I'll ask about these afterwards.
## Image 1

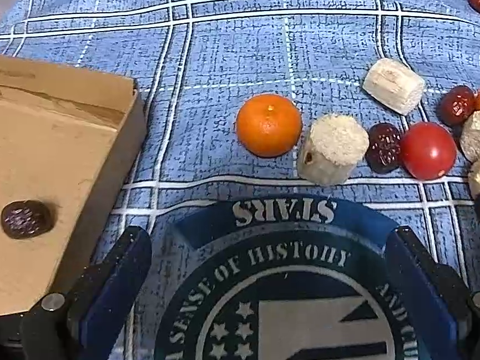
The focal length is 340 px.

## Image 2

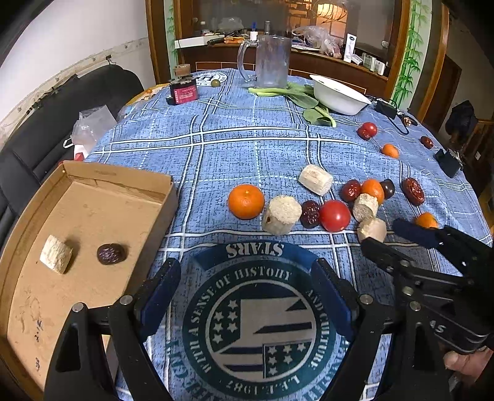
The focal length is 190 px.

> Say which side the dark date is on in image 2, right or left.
Left.
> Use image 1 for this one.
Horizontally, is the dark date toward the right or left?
Left.
